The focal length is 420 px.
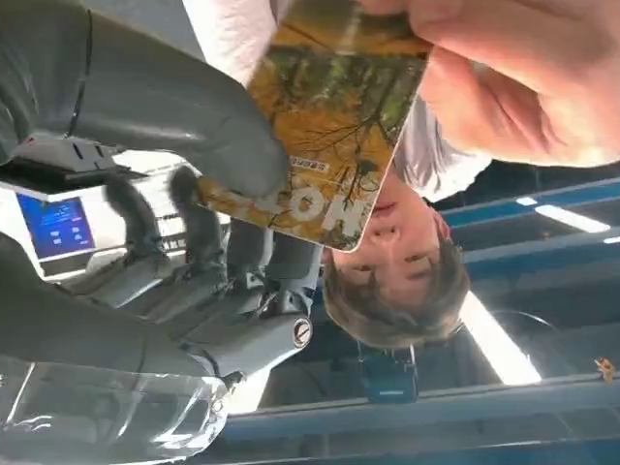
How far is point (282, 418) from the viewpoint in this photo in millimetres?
2675

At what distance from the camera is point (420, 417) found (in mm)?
2521

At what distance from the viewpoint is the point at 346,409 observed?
8.496ft

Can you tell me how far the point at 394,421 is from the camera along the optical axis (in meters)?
2.550

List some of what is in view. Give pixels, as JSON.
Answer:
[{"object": "orange-and-green printed card", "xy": [324, 127]}]

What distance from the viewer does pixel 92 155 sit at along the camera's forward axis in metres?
1.222

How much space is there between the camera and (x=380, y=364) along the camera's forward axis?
7.244 feet

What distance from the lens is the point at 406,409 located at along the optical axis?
252.5 cm
